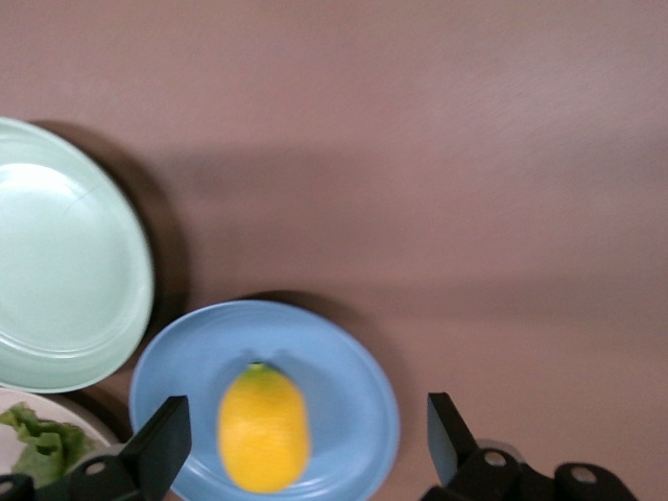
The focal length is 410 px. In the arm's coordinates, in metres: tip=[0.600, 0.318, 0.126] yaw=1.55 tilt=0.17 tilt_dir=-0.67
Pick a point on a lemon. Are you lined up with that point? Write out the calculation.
Lemon: at (263, 418)
Where the gripper would land: (338, 289)
Error right in the picture ≈ -0.044 m
Error up in the picture ≈ -0.067 m
Picture right, in the arm's axes = (cos(yaw), sin(yaw)) = (cos(1.55), sin(1.55)) = (0.021, 1.000)
Picture up, in the arm's axes = (-sin(yaw), cos(yaw)) = (-1.000, 0.021)
Move = error right · picture right + error up · picture up = -0.044 · (0.021, 1.000) + (-0.067) · (-1.000, 0.021) = (0.066, -0.045) m
New position = tip + move = (0.600, 0.318) + (0.066, -0.045) = (0.666, 0.273) m
Distance to move = √(0.066² + (-0.045)²) = 0.080 m
Lined up (within 0.02 m)? 0.080 ≥ 0.02, so no
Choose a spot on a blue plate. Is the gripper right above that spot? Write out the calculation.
Blue plate: at (200, 352)
Where the gripper would land: (338, 289)
Error right in the picture ≈ -0.104 m
Error up in the picture ≈ -0.048 m
Picture right, in the arm's axes = (cos(yaw), sin(yaw)) = (cos(1.55), sin(1.55)) = (0.021, 1.000)
Picture up, in the arm's axes = (-sin(yaw), cos(yaw)) = (-1.000, 0.021)
Move = error right · picture right + error up · picture up = -0.104 · (0.021, 1.000) + (-0.048) · (-1.000, 0.021) = (0.046, -0.105) m
New position = tip + move = (0.600, 0.318) + (0.046, -0.105) = (0.646, 0.213) m
Distance to move = √(0.046² + (-0.105)²) = 0.115 m
Lined up (within 0.02 m)? 0.115 ≥ 0.02, so no
